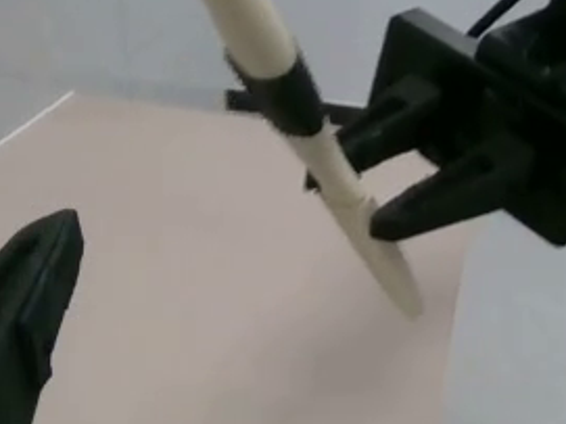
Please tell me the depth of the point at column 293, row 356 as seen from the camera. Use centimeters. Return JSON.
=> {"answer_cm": 59.8}
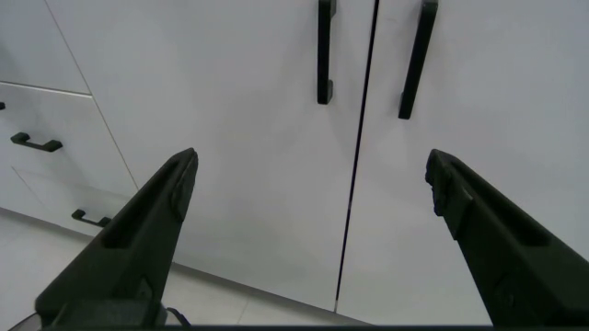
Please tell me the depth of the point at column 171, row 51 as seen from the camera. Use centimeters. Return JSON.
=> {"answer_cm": 34.6}
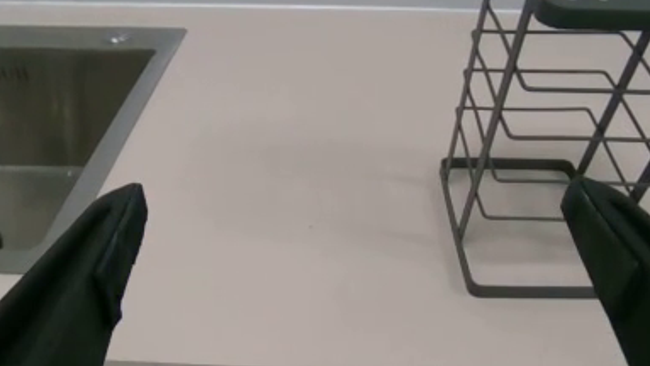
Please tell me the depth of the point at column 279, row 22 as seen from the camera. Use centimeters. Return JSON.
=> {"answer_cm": 73.7}
